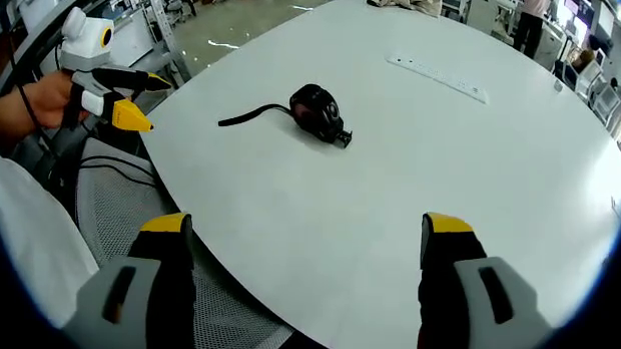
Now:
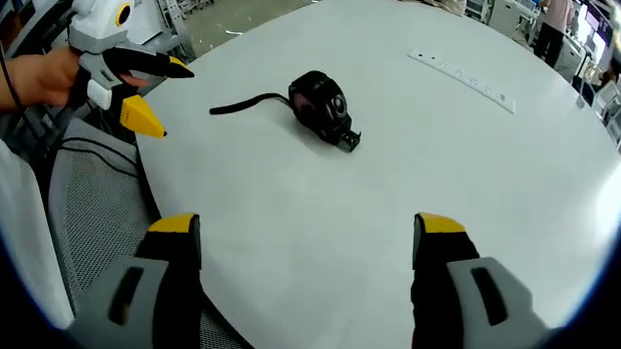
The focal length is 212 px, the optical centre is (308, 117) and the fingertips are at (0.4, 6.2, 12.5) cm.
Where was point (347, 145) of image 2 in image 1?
[341, 143]
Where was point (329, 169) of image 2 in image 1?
[326, 167]
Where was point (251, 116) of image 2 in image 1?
[256, 125]
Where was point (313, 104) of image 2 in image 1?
[312, 111]
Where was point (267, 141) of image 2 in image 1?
[274, 145]
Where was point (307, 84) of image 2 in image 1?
[306, 95]
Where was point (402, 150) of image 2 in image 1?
[387, 145]
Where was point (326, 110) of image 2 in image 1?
[323, 115]
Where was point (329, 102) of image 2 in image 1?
[325, 109]
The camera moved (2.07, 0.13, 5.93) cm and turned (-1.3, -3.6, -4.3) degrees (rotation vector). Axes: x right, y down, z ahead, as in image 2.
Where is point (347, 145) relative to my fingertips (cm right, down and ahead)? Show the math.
Same point in image 1: (341, 143)
Lens distortion: small
Without the rotation = (341, 143) rotated by (1.3, 3.6, 4.3) degrees = (353, 141)
Parallax in x = 353 − 347 = 6 px, too small to triangulate
Estimated depth ≈ 29.5 cm
Right of the camera ≈ 5.5 cm
Down from the camera ≈ 4.1 cm
From the fingertips = (right, down, depth) − fingertips = (5.5, 4.1, 29.5) − (0.4, 6.2, 12.5) = (5.1, -2.1, 17.0) cm
Would the fingertips close on that exact spot? no
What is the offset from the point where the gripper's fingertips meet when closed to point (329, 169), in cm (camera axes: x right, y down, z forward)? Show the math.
Same point in image 1: (326, 167)
Lens distortion: small
Without the rotation = (326, 167) rotated by (1.3, 3.6, 4.3) degrees = (336, 164)
Parallax in x = 336 − 329 = 7 px, too small to triangulate
Estimated depth ≈ 27.4 cm
Right of the camera ≈ 2.7 cm
Down from the camera ≈ 7.0 cm
From the fingertips = (right, down, depth) − fingertips = (2.7, 7.0, 27.4) − (0.4, 6.2, 12.5) = (2.3, 0.8, 14.9) cm
Would the fingertips close on that exact spot? no
